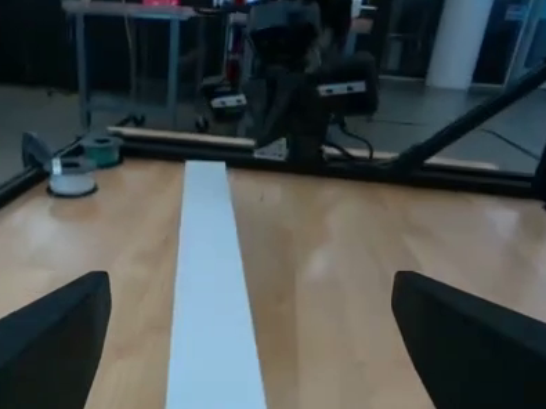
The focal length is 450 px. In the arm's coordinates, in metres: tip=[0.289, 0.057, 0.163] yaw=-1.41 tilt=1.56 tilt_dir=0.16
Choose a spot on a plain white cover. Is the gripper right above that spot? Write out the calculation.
Plain white cover: at (216, 383)
Going straight down, the gripper lands: below the image
Offset right in the image ≈ -0.004 m
Offset up in the image ≈ 0.092 m
Image right, in the arm's axes = (cos(yaw), sin(yaw)) = (cos(-1.41), sin(-1.41)) = (0.160, -0.987)
Image up, in the arm's axes = (-sin(yaw), cos(yaw)) = (0.987, 0.160)
Move = offset right × image right + offset up × image up = -0.004 × (0.160, -0.987) + 0.092 × (0.987, 0.160) = (0.090, 0.019) m
Target = tip + move = (0.289, 0.057) + (0.090, 0.019) = (0.379, 0.076) m
Distance to move = √(0.090² + 0.019²) = 0.092 m
Lined up (within 0.02 m)? 0.092 ≥ 0.02, so no
